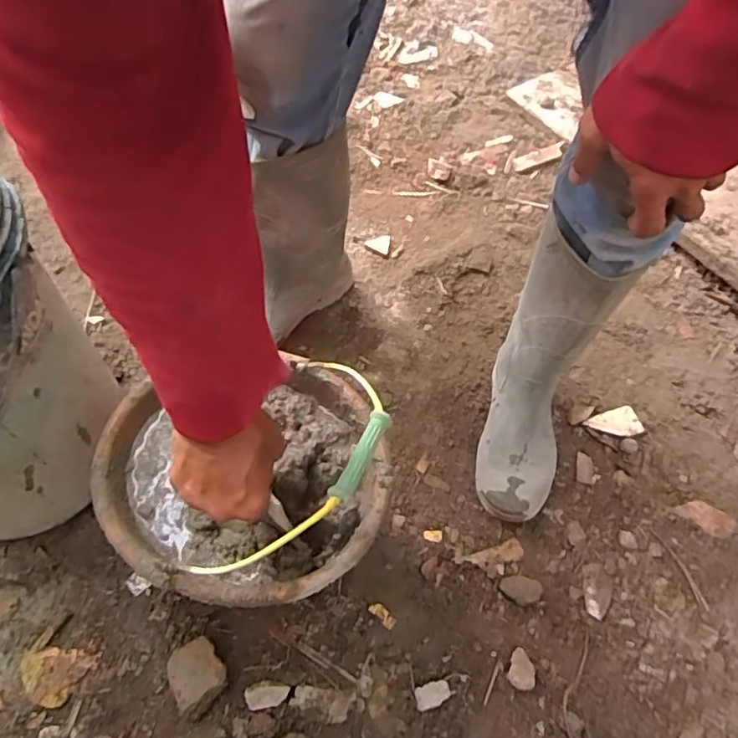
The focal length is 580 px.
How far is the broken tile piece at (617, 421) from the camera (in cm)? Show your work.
Edge pixels: (583, 425), (633, 409)
Actual size ≈ 7.8 cm
Apparent size = sqrt((633 - 583)^2 + (425 - 409)^2) = 52 px
Depth = focal length * actual size / apparent size = 580 * 7.8 / 52 = 87.0 cm
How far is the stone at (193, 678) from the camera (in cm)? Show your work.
Edge pixels: (174, 649), (206, 711)
Actual size ≈ 7.7 cm
Apparent size = sqrt((206 - 174)^2 + (711 - 649)^2) = 70 px
Depth = focal length * actual size / apparent size = 580 * 7.7 / 70 = 63.8 cm
